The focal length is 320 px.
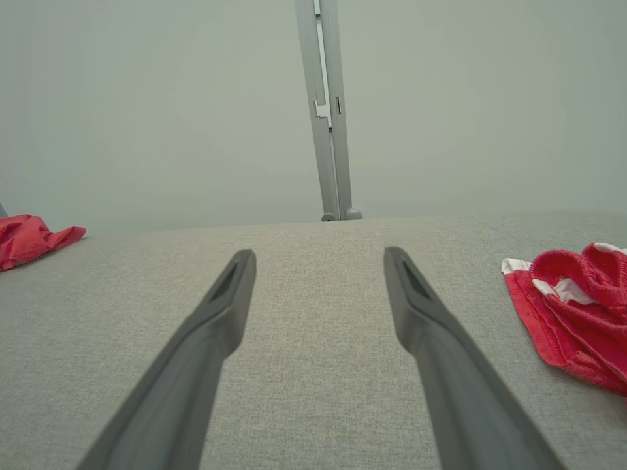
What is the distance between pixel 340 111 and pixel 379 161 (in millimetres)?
141

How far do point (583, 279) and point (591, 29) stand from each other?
0.59m

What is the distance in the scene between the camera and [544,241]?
0.36 m

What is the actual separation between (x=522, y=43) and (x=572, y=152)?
0.25 meters

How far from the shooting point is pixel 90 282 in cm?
39.5

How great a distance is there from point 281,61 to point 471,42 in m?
0.37

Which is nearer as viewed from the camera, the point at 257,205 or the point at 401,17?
the point at 401,17

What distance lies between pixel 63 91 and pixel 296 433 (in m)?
0.93

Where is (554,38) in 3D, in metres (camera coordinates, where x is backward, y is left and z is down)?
(-0.582, -0.445, -0.365)

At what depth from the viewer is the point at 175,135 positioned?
0.76 metres

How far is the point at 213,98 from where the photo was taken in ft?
2.33

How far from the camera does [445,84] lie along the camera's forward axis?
25.44 inches

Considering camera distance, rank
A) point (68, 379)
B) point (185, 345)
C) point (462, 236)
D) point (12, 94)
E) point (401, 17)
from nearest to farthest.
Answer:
point (185, 345)
point (68, 379)
point (462, 236)
point (401, 17)
point (12, 94)

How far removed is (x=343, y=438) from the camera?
0.20 metres

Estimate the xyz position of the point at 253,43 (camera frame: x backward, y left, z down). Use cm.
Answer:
(-64.8, 12.4, -39.1)

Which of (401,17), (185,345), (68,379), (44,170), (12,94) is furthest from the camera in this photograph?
(44,170)

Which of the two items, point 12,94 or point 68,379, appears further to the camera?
point 12,94

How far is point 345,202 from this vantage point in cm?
79.8

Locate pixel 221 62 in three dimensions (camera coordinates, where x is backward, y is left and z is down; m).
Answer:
(-0.673, 0.195, -0.367)

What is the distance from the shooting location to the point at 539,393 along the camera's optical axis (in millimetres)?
208

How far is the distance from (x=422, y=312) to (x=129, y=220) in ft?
3.21

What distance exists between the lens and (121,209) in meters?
0.88

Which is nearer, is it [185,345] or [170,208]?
[185,345]
